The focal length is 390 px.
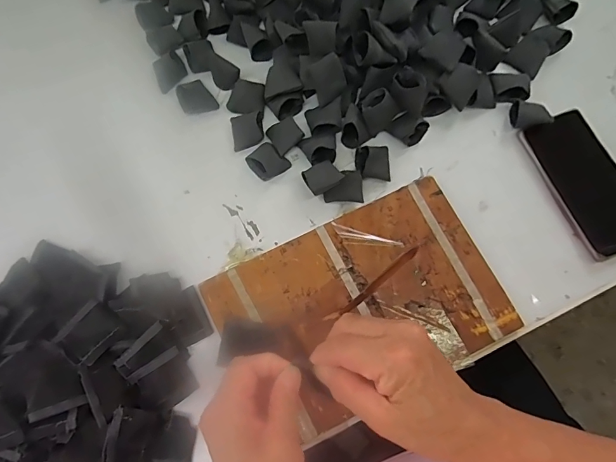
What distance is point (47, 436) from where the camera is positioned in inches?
11.77

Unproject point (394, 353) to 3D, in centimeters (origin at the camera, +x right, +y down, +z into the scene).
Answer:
(4.8, 7.0, 22.3)

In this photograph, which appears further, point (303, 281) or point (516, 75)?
point (516, 75)

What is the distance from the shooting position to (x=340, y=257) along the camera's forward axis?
406 mm

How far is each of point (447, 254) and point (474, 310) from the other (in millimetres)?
61

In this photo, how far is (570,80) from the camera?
2.966 feet

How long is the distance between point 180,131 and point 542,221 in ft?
1.371

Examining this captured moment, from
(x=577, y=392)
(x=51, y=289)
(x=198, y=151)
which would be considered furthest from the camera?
(x=577, y=392)

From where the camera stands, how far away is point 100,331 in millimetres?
346

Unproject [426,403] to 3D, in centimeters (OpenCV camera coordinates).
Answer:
(6.5, 9.7, 22.0)

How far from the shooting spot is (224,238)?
1.360ft

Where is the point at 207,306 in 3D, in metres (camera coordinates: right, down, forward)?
(-0.102, 0.077, 0.382)

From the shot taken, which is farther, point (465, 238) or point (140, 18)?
point (140, 18)

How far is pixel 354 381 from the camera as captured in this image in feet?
0.788

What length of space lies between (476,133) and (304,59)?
0.212 meters

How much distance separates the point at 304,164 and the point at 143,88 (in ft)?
0.768

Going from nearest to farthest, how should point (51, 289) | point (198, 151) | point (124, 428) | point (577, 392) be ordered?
point (124, 428) → point (51, 289) → point (198, 151) → point (577, 392)

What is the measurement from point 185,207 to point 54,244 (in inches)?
5.65

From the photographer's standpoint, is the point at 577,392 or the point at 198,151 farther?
the point at 577,392

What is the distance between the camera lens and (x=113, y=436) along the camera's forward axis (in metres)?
0.313

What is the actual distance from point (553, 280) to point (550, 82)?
2.221 feet

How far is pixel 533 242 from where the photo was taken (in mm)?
444

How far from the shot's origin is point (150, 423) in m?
0.338
